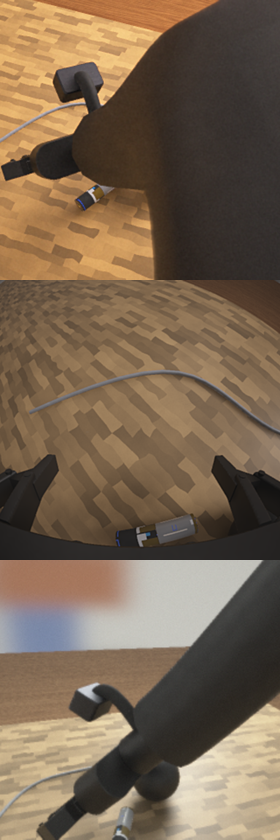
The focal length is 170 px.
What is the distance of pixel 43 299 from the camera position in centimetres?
30.9

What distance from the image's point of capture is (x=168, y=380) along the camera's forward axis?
18.1 cm

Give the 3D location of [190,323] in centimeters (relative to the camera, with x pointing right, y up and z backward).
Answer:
(7.4, 13.7, -21.4)

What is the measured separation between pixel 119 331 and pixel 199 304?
0.148m

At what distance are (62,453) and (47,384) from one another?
3.83 inches

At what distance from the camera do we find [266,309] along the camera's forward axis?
1.581 m

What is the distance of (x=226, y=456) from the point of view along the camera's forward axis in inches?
5.74

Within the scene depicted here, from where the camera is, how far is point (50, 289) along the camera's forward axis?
0.333 meters

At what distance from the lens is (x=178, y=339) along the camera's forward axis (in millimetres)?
203

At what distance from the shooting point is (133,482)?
14.6 centimetres

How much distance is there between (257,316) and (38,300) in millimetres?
2303

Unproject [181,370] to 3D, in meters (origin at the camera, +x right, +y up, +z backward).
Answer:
(0.047, 0.055, -0.184)

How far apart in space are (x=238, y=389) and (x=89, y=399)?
0.166 meters

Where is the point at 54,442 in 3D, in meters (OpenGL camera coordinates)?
(-0.090, -0.024, -0.166)

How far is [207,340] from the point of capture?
0.200 meters

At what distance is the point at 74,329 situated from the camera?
23.3 cm

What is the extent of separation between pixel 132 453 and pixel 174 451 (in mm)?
39
